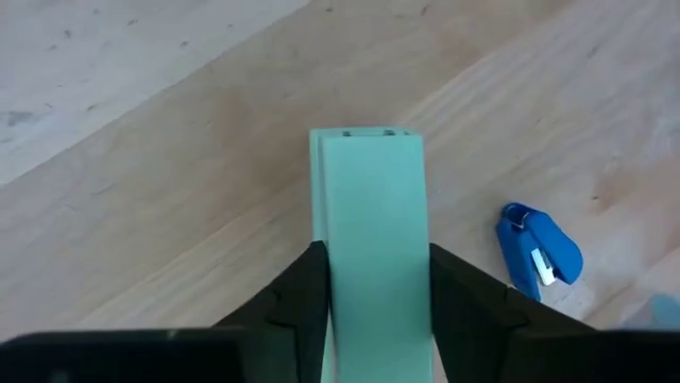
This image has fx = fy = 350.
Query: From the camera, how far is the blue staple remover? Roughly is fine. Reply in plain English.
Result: Its depth is about 14 cm.
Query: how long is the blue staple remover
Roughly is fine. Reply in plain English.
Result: Around 4 cm long.
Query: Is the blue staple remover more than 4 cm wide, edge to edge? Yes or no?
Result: No
